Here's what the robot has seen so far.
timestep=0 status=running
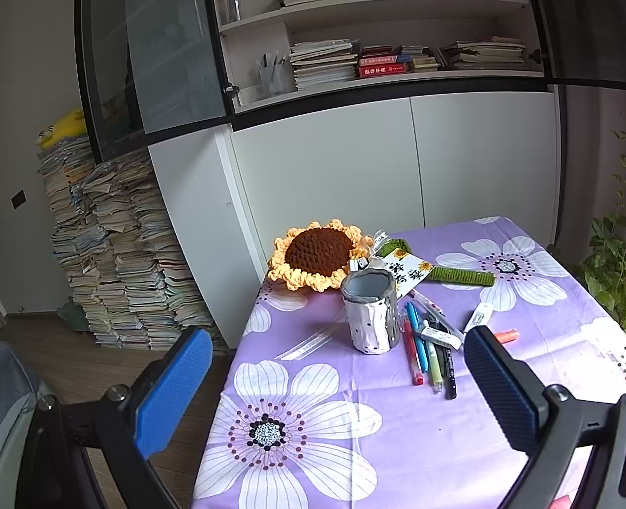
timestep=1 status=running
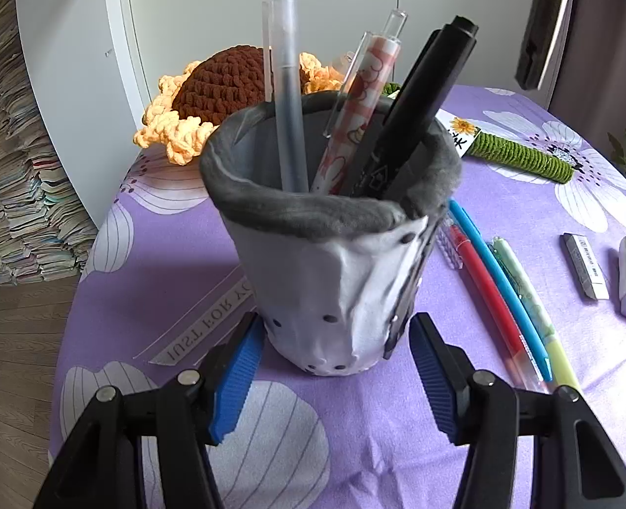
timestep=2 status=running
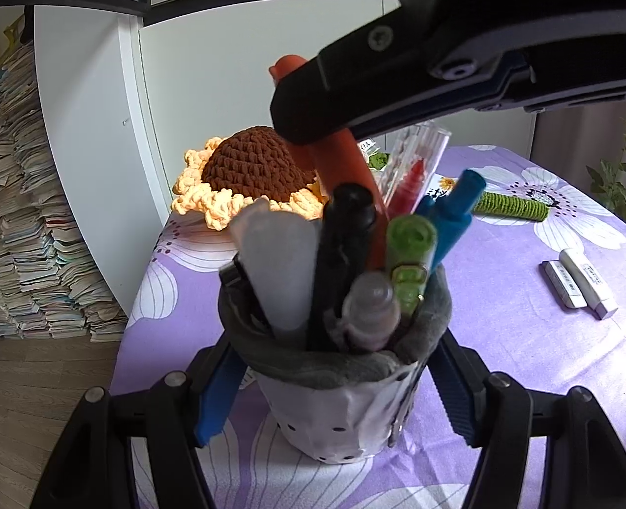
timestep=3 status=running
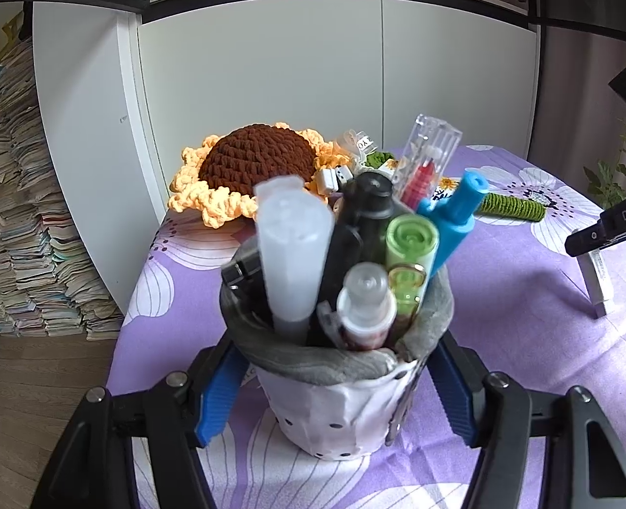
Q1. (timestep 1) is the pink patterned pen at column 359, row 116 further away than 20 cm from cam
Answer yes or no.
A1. no

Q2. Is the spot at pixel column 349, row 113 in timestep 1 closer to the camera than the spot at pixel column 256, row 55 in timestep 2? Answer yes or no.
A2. yes

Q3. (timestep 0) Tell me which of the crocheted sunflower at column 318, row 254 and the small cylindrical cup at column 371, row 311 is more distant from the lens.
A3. the crocheted sunflower

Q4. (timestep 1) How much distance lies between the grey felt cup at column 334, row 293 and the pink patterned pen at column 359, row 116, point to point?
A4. approximately 5.6 cm

